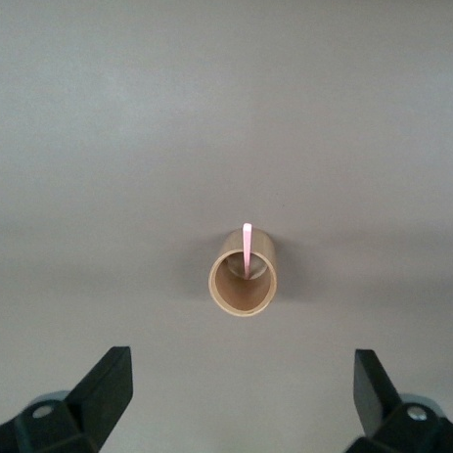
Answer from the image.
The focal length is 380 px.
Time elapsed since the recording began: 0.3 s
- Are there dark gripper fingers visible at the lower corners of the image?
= Yes, dark gripper fingers are visible at both lower corners.
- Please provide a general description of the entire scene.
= A tan, open-topped cylindrical container stands on a plain grey surface, with a slender pink stick resting inside it. Two black gripper fingers extend into view from the lower left and lower right corners. The remainder of the surface appears empty.
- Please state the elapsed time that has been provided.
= 0.3 seconds
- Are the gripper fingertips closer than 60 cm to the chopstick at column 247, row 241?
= Yep.
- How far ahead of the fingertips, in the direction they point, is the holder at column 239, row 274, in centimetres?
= 38.4
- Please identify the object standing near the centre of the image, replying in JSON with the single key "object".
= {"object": "tan cylindrical cup"}
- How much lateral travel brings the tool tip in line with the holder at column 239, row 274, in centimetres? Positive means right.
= -3.3
